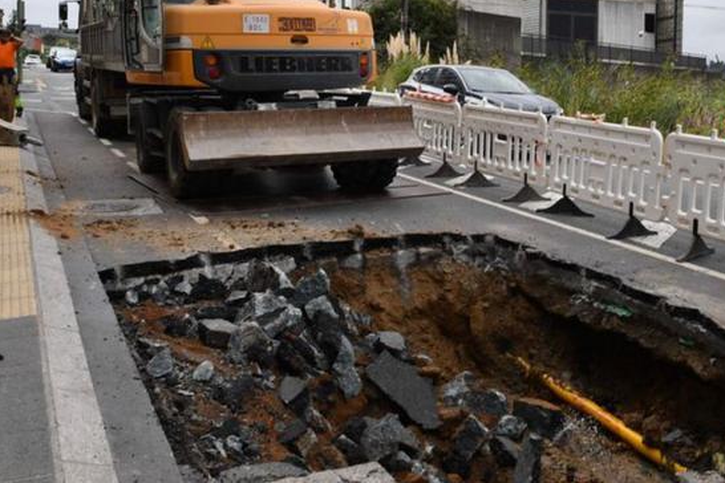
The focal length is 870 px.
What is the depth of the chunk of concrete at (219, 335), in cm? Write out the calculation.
Opposite edges: (198, 327), (235, 327)
Actual size ≈ 25.0 cm
Size in pixels = 235 − 198 = 37 px
Distance from the camera = focal length × actual size / size in pixels = 870 × 25.0 / 37 = 587.8 cm
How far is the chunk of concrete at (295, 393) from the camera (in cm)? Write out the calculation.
Opposite edges: (293, 376), (293, 410)
Actual size ≈ 21.0 cm
Size in pixels = 410 − 376 = 34 px
Distance from the camera = focal length × actual size / size in pixels = 870 × 21.0 / 34 = 537.4 cm
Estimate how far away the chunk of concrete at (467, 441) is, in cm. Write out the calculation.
Opposite edges: (479, 420), (452, 472)
Actual size ≈ 36.7 cm
Size in pixels = √((479 − 452)² + (472 − 420)²) = 59 px
Distance from the camera = focal length × actual size / size in pixels = 870 × 36.7 / 59 = 541.2 cm
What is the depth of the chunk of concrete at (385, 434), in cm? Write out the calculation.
Opposite edges: (360, 448), (414, 434)
Actual size ≈ 34.0 cm
Size in pixels = √((414 − 360)² + (448 − 434)²) = 56 px
Distance from the camera = focal length × actual size / size in pixels = 870 × 34.0 / 56 = 528.2 cm
